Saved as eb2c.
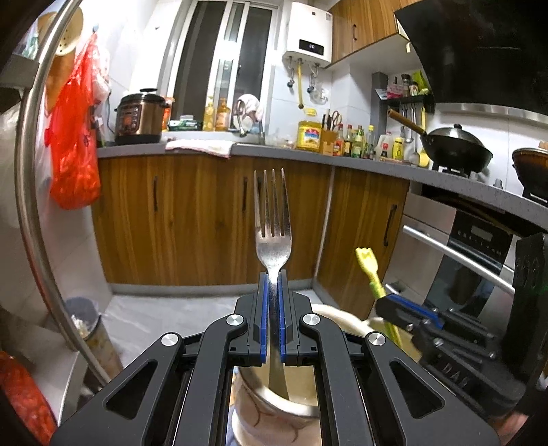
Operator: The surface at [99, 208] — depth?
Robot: around 73.2 cm
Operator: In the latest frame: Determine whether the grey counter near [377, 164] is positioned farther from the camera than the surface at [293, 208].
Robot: no
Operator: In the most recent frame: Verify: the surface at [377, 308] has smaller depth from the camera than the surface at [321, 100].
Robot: yes
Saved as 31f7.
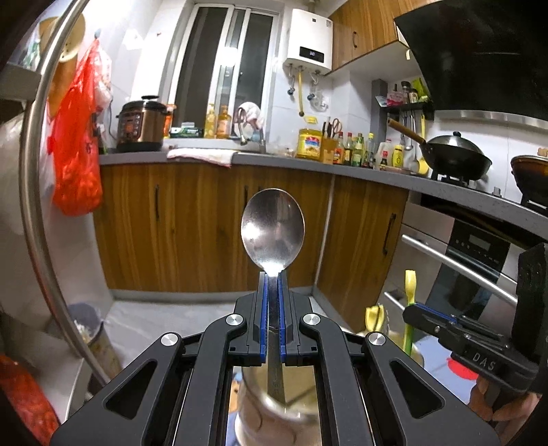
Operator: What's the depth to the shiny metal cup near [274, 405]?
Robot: around 7.9 cm
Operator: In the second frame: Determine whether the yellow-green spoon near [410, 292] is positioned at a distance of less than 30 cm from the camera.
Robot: yes
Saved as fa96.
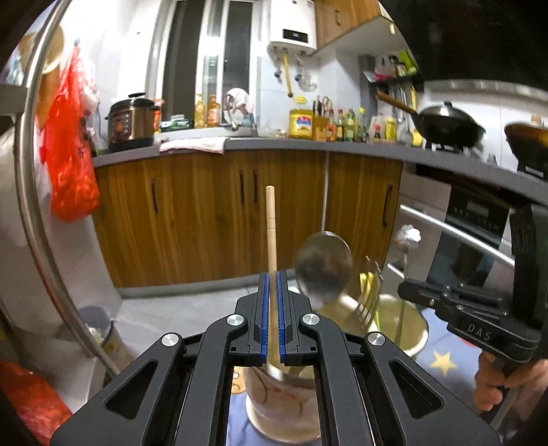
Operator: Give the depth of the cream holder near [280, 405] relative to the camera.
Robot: around 9.3 cm
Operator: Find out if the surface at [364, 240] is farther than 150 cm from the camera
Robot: no
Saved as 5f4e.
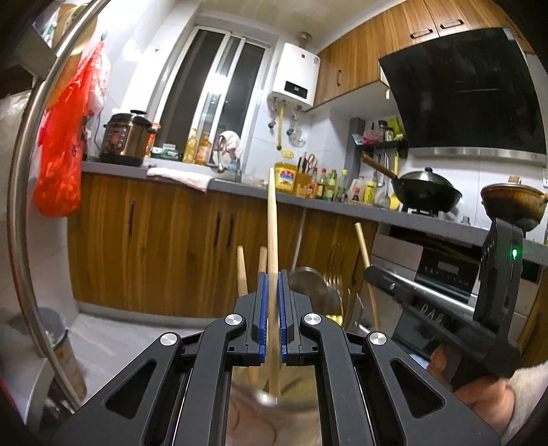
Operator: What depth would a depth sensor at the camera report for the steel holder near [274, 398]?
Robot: around 8.3 cm
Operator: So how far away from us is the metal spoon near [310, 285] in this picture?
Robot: around 14.6 cm
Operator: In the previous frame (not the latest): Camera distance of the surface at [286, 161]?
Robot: around 95.8 cm
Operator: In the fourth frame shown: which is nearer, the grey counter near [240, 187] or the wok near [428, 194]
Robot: the wok
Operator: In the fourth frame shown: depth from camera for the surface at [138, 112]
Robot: around 82.6 cm
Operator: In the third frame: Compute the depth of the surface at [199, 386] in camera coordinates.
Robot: around 4.4 cm
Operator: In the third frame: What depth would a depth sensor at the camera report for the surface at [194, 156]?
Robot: around 82.0 cm
